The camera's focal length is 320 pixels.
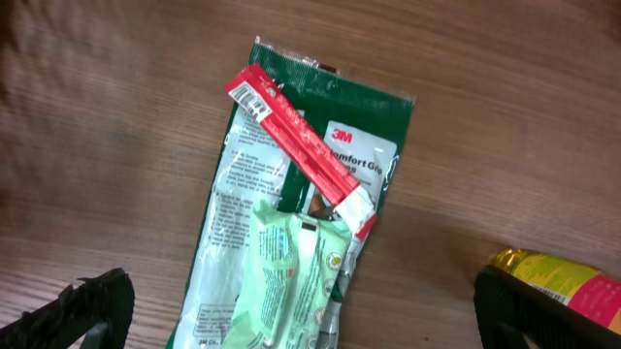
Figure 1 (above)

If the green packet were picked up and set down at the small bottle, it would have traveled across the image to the right.
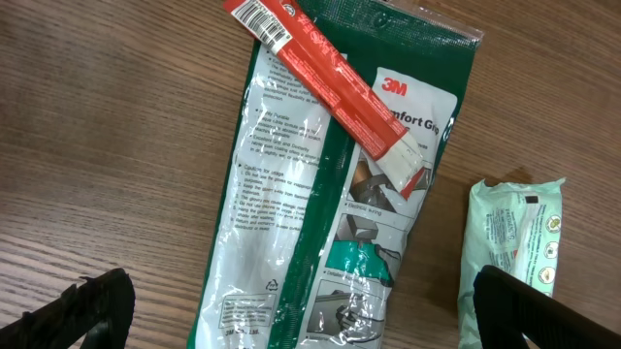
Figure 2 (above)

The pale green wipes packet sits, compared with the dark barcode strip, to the right in the photo.
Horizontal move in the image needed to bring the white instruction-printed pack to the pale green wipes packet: right.
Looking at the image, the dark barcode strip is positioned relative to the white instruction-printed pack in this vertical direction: up.
